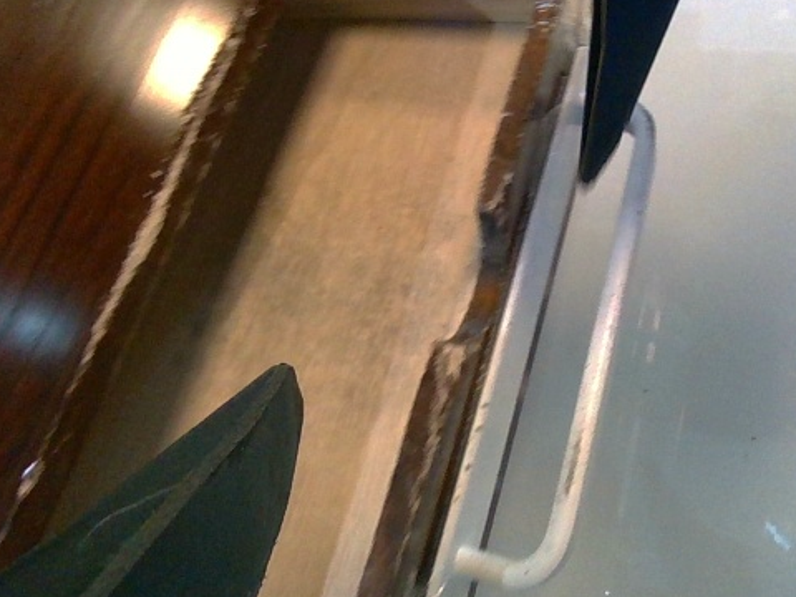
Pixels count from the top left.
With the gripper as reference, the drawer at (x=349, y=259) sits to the left.
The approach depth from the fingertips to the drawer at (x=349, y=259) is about 14.7 cm.
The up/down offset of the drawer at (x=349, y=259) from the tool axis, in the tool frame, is 6.7 cm down.
